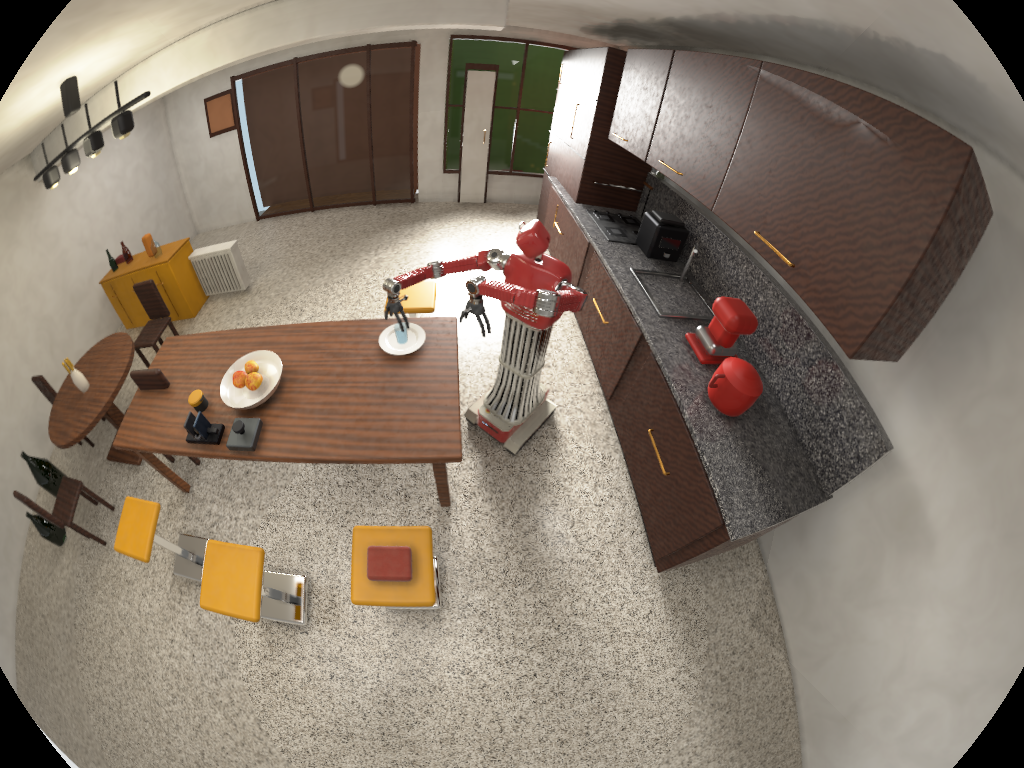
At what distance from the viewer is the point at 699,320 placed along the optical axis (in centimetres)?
226.3

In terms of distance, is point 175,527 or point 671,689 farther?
point 175,527

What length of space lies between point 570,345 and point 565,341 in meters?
0.07

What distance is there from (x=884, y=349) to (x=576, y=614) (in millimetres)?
2142

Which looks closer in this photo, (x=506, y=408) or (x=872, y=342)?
(x=872, y=342)

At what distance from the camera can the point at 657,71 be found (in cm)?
168.8

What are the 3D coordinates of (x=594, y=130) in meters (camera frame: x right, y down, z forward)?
(0.807, -2.480, 2.766)

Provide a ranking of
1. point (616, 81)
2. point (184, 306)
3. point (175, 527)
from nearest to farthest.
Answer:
1. point (175, 527)
2. point (616, 81)
3. point (184, 306)

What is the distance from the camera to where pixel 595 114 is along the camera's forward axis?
2632mm

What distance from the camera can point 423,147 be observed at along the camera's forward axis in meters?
4.51

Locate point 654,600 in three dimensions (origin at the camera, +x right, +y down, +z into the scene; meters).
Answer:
(0.931, 1.414, 1.873)

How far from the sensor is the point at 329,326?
2.01 metres

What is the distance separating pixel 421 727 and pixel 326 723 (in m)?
0.57

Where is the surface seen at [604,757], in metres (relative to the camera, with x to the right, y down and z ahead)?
(0.542, 2.189, 1.173)

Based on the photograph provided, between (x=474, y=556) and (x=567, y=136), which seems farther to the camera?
(x=567, y=136)

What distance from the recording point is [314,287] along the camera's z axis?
352.6 cm

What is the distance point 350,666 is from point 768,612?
9.474ft

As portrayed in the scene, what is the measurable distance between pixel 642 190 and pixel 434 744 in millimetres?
5018

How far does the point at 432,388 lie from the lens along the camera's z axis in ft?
5.89

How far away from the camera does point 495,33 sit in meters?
3.20

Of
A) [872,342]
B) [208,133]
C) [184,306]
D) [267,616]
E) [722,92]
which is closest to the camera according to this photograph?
[872,342]

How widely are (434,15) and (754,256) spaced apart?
2.97m

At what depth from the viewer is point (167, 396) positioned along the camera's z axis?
4.899 feet
